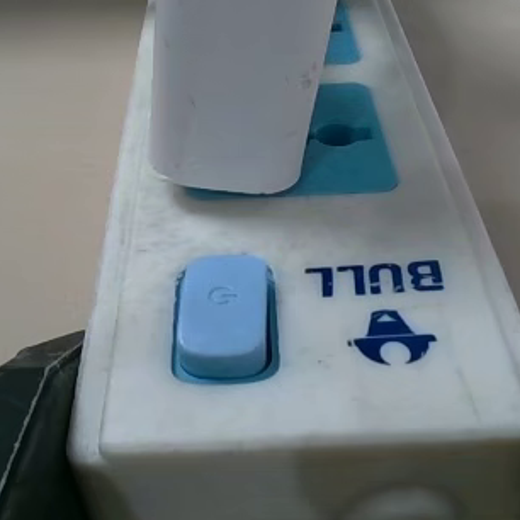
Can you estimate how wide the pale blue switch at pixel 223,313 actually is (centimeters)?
~1.0 centimeters.

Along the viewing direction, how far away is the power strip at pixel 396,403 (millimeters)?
~73 millimeters.

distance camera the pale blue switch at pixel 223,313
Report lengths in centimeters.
~7.9 centimeters.

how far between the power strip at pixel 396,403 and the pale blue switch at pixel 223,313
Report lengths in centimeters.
~2.2 centimeters.

